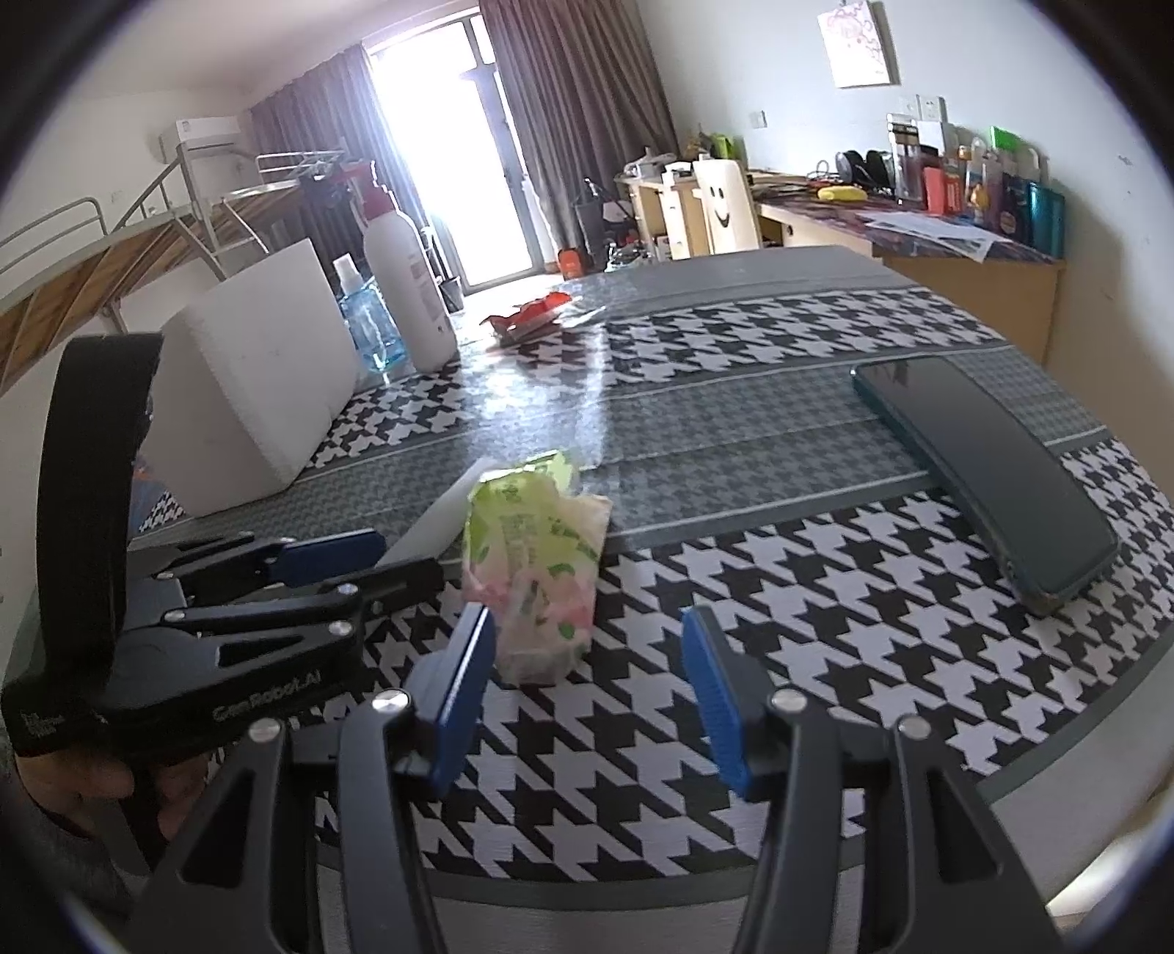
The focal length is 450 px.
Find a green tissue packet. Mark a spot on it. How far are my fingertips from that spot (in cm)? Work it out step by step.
Where the fingertips would meet: pixel (591, 624), depth ≈ 12.9 cm
Green tissue packet: pixel (531, 558), depth ≈ 14.4 cm
Ahead = object depth - fingertip depth = 14.4 - 12.9 = 1.5 cm
Right of the fingertips ≈ -1.9 cm
Down from the fingertips ≈ -1.8 cm
Distance = sqrt(ahead^2 + right^2 + down^2) = sqrt(1.5^2 + (-1.9)^2 + (-1.8)^2) = 3.0 cm
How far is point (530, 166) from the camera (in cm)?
281.0
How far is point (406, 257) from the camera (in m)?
0.303
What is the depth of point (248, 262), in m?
1.462
